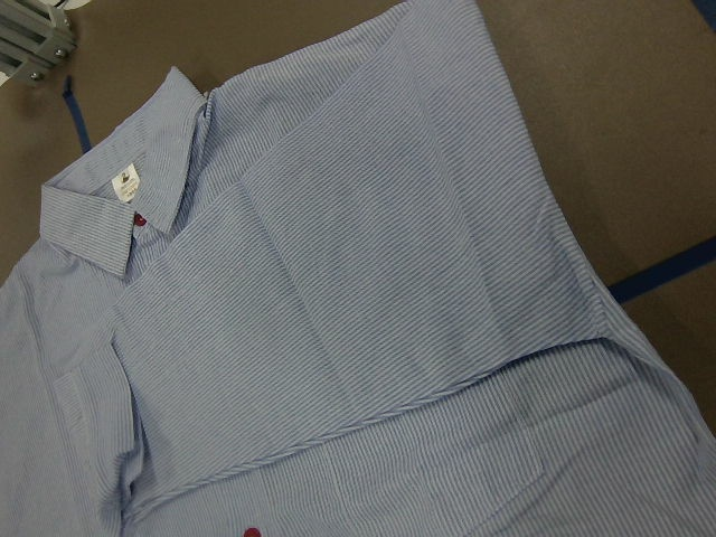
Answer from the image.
- camera depth of the surface at x=218, y=271: 355 mm
- Euclidean the surface at x=531, y=344–the surface at x=82, y=196: 355 mm
- measured distance the surface at x=545, y=225 to the surface at x=420, y=266: 71 mm
- the surface at x=218, y=271 ↔ the surface at x=482, y=497 distance: 217 mm
- depth at the surface at x=482, y=497: 269 mm
- distance camera to the surface at x=531, y=344: 265 mm
